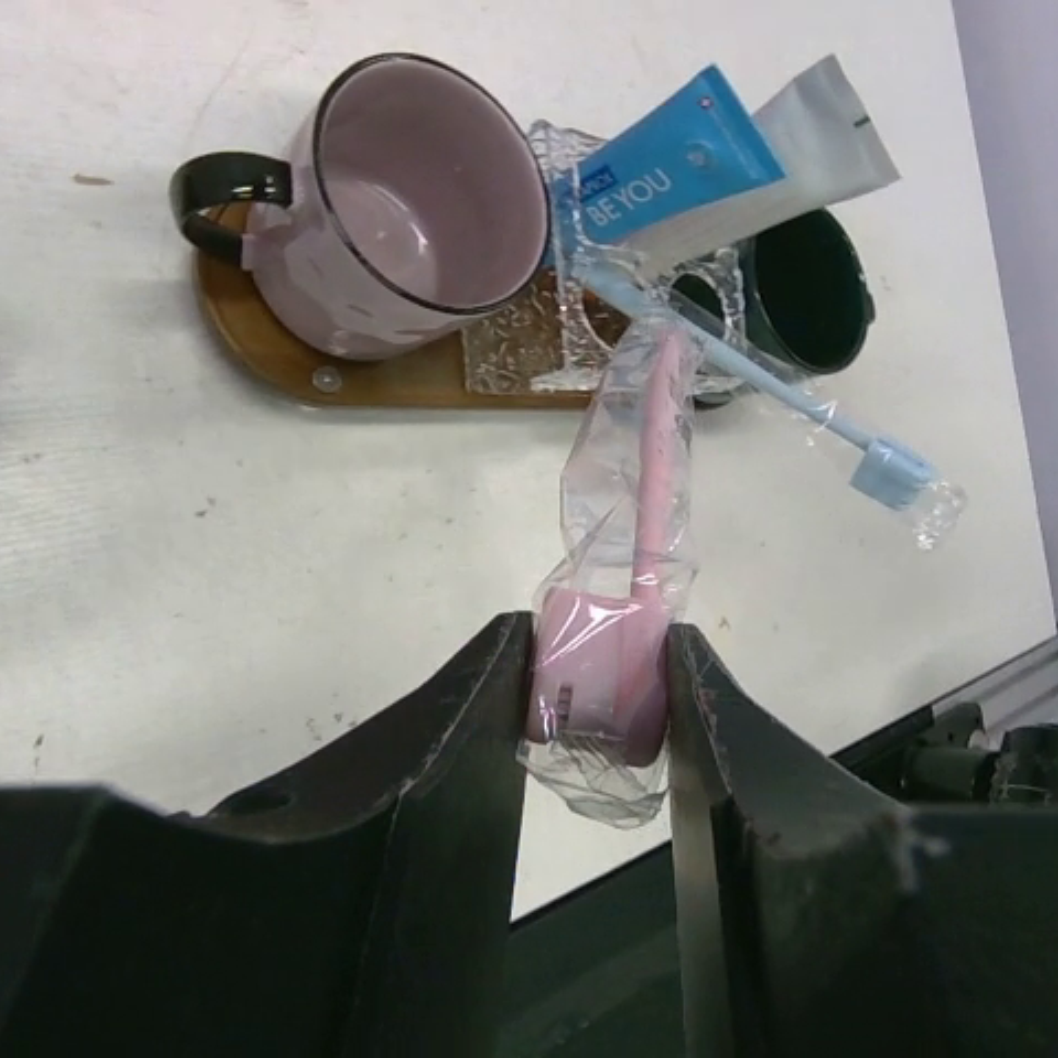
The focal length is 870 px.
| nearer the camera, the pink mug at (402, 225) or the blue toothpaste tube at (697, 153) | the blue toothpaste tube |
| estimated 3D distance, the blue toothpaste tube at (697, 153) to the pink mug at (402, 225) | 136 millimetres |
| longest extent of the pink mug at (402, 225) | 113 millimetres |
